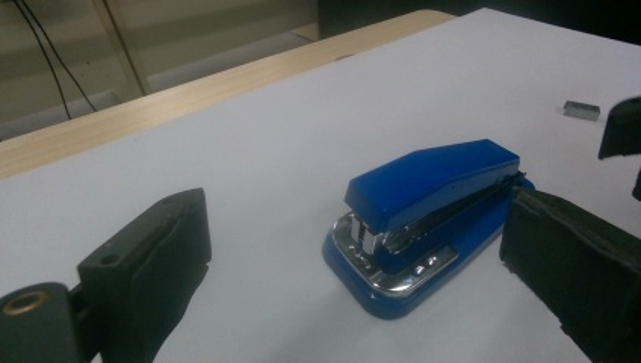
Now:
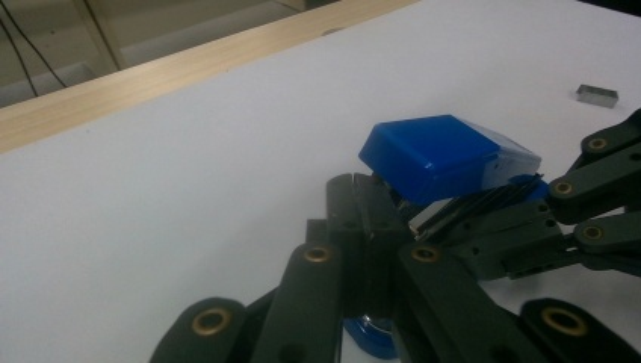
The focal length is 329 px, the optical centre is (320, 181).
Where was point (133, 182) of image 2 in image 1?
[168, 183]
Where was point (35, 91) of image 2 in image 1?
[69, 114]
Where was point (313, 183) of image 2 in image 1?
[321, 185]
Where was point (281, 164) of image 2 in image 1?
[294, 168]
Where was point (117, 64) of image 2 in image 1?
[143, 90]
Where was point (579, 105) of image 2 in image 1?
[565, 118]
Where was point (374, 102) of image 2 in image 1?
[376, 117]
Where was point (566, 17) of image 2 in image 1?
[557, 42]
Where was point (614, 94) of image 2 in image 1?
[596, 109]
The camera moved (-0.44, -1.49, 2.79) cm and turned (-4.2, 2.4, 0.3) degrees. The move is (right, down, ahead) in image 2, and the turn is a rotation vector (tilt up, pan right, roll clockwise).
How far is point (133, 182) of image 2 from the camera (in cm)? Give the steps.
Same point in image 1: (168, 183)
Lens distortion: small
Corrected for the turn = (168, 183) rotated by (4.2, -2.4, -0.3) degrees = (151, 159)
Parallax in y = 159 - 182 = -23 px
Pixels from centre = 159 - 181 = -22 px
Depth = (focal length * move down - pixels from centre * move ahead) / parallax = (329 * (-1.49) - (-22) * 2.79) / (-23) = (-490.21 - (-61.38)) / (-23) = -428.83 / (-23) = 18.6 cm
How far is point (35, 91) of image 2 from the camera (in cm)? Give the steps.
Same point in image 1: (69, 114)
Lens distortion: small
Corrected for the turn = (69, 114) rotated by (4.2, -2.4, -0.3) degrees = (41, 87)
Parallax in x = 41 - 35 = 6 px, too small to triangulate
Estimated depth ≈ 100.9 cm
